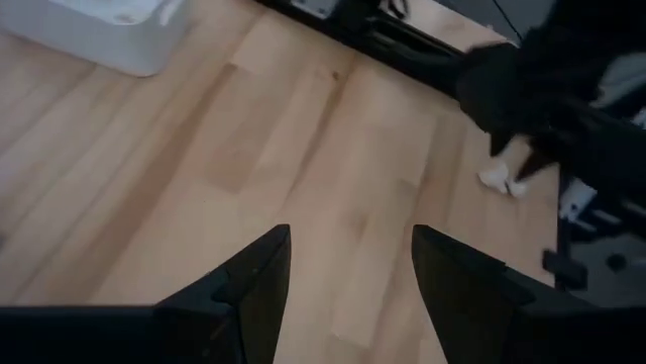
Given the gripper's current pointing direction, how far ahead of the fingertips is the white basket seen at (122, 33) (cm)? 23.4 cm
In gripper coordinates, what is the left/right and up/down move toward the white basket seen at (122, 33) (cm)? 20.0 cm to the left, then 8.5 cm up
